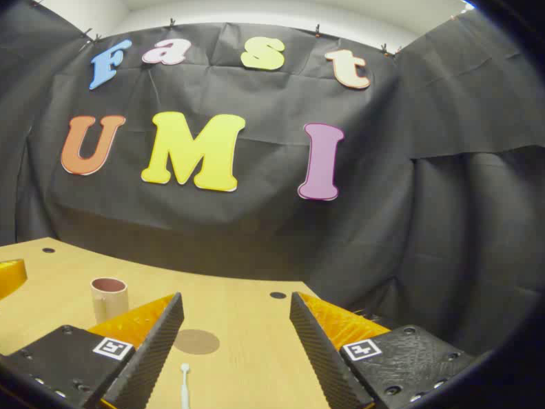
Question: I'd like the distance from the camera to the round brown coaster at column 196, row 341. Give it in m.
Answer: The round brown coaster at column 196, row 341 lies at roughly 0.340 m from the camera.

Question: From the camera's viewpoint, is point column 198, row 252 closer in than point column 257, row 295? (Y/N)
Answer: N.

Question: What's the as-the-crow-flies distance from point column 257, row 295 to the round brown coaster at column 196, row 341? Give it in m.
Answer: As the crow flies, point column 257, row 295 to the round brown coaster at column 196, row 341 is 0.311 m.

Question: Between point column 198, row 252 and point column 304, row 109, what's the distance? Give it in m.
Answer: The straight-line distance between point column 198, row 252 and point column 304, row 109 is 0.737 m.

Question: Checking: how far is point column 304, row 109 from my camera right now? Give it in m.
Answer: The depth at point column 304, row 109 is 0.786 m.

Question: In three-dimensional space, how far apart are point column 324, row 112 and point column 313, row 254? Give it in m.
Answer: The segment joining point column 324, row 112 and point column 313, row 254 has a length of 0.614 m.

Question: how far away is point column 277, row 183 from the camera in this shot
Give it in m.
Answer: Seen from the camera, point column 277, row 183 lies at a depth of 0.760 m.

